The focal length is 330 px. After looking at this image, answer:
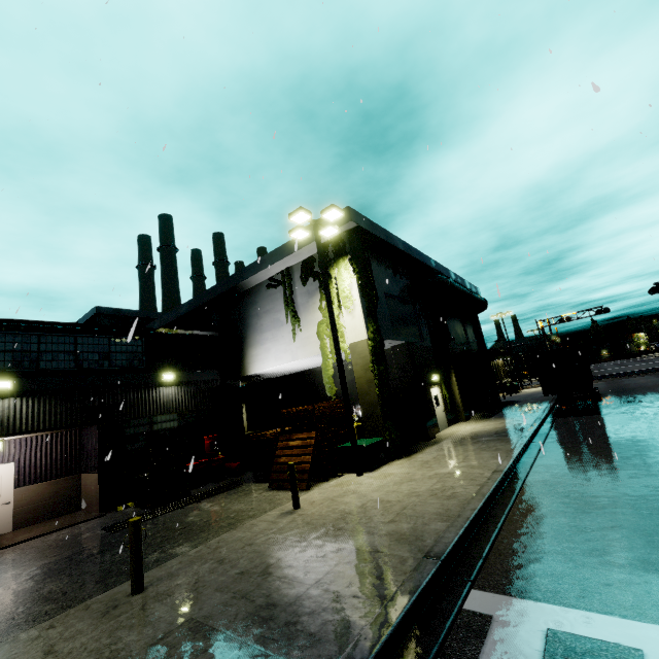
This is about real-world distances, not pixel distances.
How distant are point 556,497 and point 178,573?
810cm

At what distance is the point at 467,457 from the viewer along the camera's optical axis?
37.3ft

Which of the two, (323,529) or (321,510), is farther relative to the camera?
(321,510)

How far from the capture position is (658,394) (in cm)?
1988

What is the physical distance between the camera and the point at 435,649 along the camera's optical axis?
3688 mm

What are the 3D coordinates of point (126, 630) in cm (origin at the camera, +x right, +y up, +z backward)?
(-291, -431, -471)

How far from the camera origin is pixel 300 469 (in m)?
11.8

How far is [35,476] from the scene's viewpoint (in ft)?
43.7

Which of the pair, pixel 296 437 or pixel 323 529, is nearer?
pixel 323 529

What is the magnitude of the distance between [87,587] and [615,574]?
9.30 m

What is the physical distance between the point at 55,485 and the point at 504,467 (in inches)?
674

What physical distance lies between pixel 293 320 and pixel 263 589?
1264cm

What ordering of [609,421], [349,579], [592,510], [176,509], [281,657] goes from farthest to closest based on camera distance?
[609,421], [176,509], [592,510], [349,579], [281,657]

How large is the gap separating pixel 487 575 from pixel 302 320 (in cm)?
1305

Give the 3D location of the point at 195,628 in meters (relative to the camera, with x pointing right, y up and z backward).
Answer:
(-1.83, -4.07, -4.48)

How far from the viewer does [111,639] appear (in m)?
4.55

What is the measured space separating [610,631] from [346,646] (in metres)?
2.89

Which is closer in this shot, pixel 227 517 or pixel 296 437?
pixel 227 517

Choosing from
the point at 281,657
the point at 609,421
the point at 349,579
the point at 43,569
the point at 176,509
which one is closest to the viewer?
the point at 281,657

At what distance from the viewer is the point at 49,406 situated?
12688mm

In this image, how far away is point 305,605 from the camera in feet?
15.0

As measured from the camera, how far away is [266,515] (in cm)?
887

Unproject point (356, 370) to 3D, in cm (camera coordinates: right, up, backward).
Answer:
(116, -172, -1397)
